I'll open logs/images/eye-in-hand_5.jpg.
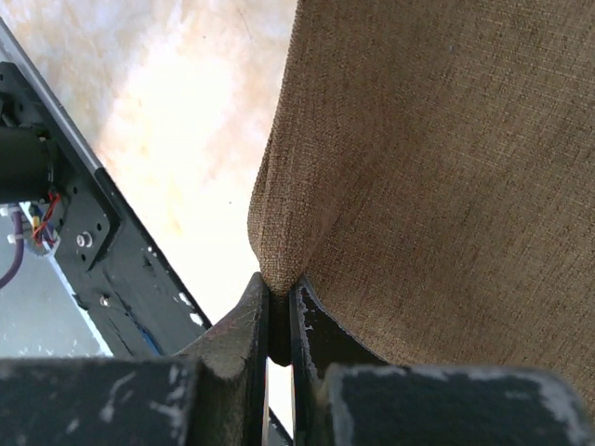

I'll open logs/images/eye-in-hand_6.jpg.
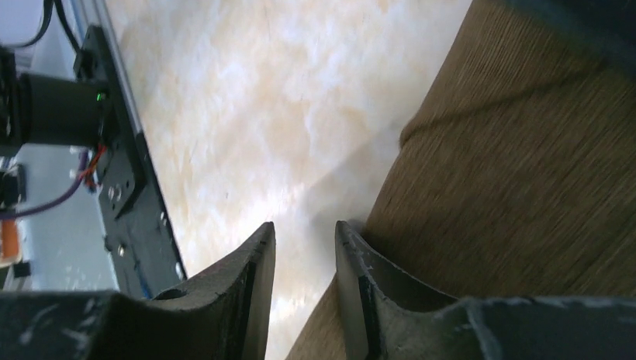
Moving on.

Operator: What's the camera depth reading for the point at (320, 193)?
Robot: 6 in
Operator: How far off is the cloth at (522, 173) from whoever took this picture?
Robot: 4 in
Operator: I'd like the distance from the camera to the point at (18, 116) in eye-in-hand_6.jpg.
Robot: 10 in
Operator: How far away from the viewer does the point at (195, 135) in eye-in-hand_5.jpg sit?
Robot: 10 in
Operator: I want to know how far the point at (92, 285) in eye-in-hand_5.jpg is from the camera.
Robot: 14 in
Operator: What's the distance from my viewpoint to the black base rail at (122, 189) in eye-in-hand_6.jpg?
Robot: 12 in
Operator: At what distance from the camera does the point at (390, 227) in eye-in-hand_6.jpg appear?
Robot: 5 in
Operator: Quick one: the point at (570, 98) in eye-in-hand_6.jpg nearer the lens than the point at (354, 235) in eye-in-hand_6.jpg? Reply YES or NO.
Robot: YES
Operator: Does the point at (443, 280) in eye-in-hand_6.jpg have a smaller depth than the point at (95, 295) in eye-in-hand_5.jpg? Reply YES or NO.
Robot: YES
